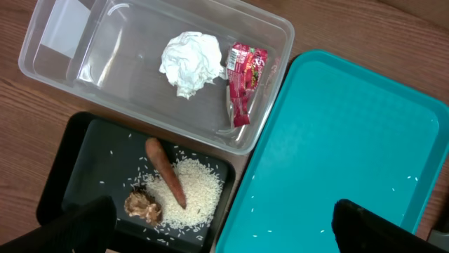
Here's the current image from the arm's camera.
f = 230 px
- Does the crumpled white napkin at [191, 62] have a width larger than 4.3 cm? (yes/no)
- yes
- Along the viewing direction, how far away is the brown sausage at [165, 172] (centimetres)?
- 36.2 cm
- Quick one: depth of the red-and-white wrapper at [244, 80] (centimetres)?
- 37.3 cm
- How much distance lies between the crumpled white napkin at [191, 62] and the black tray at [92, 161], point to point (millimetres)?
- 237 mm
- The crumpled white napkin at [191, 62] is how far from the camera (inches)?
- 13.2 in
